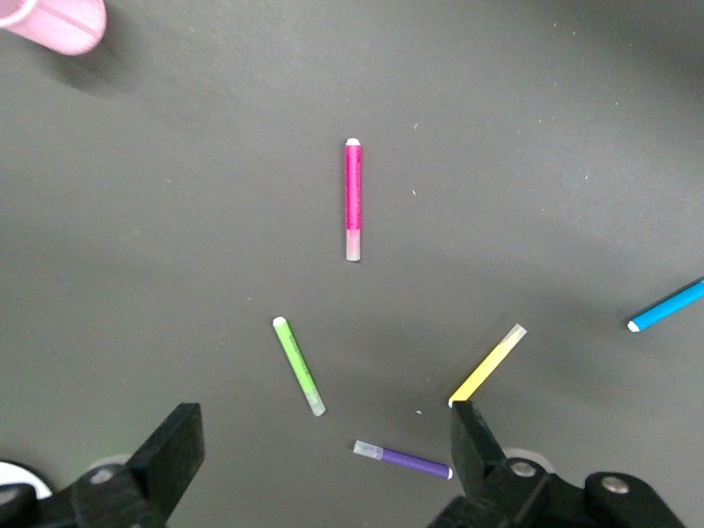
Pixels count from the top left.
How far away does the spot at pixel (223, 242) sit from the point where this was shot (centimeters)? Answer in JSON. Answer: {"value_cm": 48.7}
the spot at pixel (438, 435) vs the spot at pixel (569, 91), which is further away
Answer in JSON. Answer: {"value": "spot at pixel (438, 435)"}
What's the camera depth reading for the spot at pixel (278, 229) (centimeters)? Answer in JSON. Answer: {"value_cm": 48.5}
